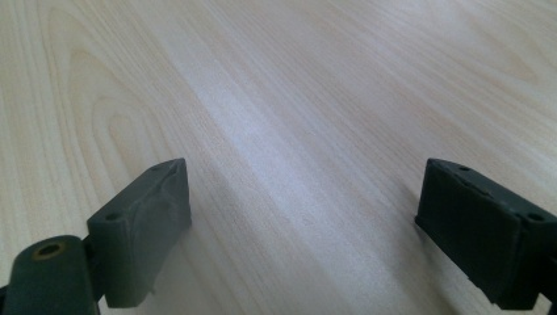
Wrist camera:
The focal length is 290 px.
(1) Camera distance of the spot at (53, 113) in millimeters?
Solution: 126 mm
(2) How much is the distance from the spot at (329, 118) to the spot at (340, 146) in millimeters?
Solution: 14 mm
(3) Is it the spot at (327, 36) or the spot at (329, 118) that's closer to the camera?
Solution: the spot at (329, 118)
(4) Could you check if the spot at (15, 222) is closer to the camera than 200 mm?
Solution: yes
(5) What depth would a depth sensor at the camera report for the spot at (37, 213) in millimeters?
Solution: 104 mm
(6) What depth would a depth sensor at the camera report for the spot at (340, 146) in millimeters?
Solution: 117 mm
